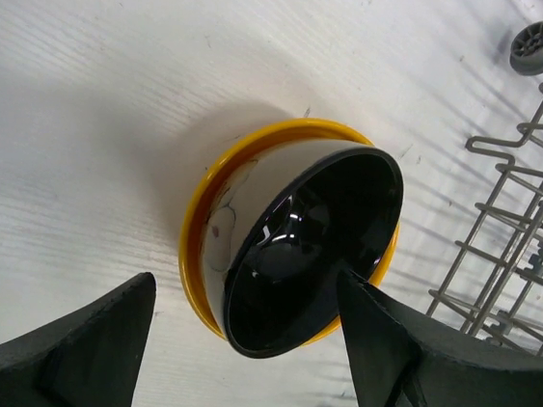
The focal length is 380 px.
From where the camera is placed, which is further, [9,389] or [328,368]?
[328,368]

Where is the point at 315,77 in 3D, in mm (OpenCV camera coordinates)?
(26, -74, 224)

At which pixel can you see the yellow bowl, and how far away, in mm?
[243,148], 171 mm

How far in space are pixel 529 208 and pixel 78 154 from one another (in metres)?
0.357

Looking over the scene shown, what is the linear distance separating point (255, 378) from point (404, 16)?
0.264 metres

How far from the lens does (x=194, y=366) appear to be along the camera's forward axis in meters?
0.244

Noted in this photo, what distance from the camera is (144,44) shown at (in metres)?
0.182

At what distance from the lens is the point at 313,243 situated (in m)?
0.219

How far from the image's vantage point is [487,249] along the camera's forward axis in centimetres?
33.5

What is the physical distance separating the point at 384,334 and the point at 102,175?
6.20 inches

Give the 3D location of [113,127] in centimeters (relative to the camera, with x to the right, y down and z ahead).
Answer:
(-7.9, -3.8, 18.6)

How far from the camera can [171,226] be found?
212 mm

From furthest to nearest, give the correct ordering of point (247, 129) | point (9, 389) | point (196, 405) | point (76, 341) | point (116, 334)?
point (196, 405) > point (247, 129) > point (116, 334) > point (76, 341) > point (9, 389)

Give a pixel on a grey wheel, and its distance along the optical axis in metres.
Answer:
(540, 44), 0.256 metres

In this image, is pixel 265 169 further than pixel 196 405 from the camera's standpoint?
No

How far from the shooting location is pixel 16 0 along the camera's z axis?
6.22 inches

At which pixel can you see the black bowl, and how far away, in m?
(310, 250), 0.220 m

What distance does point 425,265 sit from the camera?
0.309 meters

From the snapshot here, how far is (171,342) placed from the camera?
232mm

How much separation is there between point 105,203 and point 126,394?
10.9 centimetres
